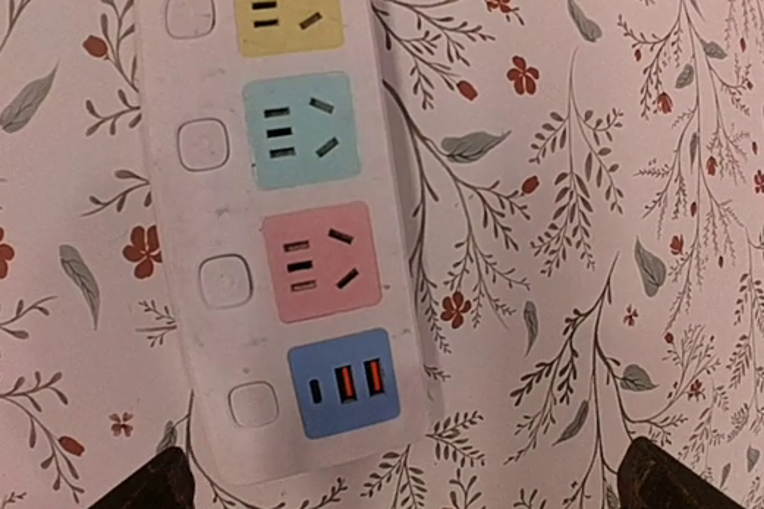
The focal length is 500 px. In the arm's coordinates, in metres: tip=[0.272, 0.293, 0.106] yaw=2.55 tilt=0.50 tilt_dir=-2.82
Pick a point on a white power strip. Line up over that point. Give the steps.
White power strip: pixel (266, 128)
Spot straight below the gripper: (337, 375)
Offset right in the image ≈ -0.021 m
Offset up in the image ≈ 0.079 m
Image right, in the arm's axes = (cos(yaw), sin(yaw)) = (cos(2.55), sin(2.55)) = (-0.830, 0.558)
Image up, in the arm's axes = (-sin(yaw), cos(yaw)) = (-0.558, -0.830)
Move = offset right × image right + offset up × image up = -0.021 × (-0.830, 0.558) + 0.079 × (-0.558, -0.830) = (-0.027, -0.077) m
New position = tip + move = (0.272, 0.293) + (-0.027, -0.077) = (0.245, 0.216) m
Distance to move = √((-0.027)² + (-0.077)²) = 0.082 m
Lined up before the move (within 0.02 m)? 0.082 ≥ 0.02, so no
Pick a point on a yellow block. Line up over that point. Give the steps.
Yellow block: pixel (288, 11)
Spot straight below the gripper: (337, 375)
Offset right in the image ≈ -0.014 m
Offset up in the image ≈ 0.118 m
Image right, in the arm's axes = (cos(yaw), sin(yaw)) = (cos(2.55), sin(2.55)) = (-0.830, 0.558)
Image up, in the arm's axes = (-sin(yaw), cos(yaw)) = (-0.558, -0.830)
Move = offset right × image right + offset up × image up = -0.014 × (-0.830, 0.558) + 0.118 × (-0.558, -0.830) = (-0.054, -0.106) m
New position = tip + move = (0.272, 0.293) + (-0.054, -0.106) = (0.218, 0.187) m
Distance to move = √((-0.054)² + (-0.106)²) = 0.119 m
Lined up before the move (within 0.02 m)? 0.119 ≥ 0.02, so no
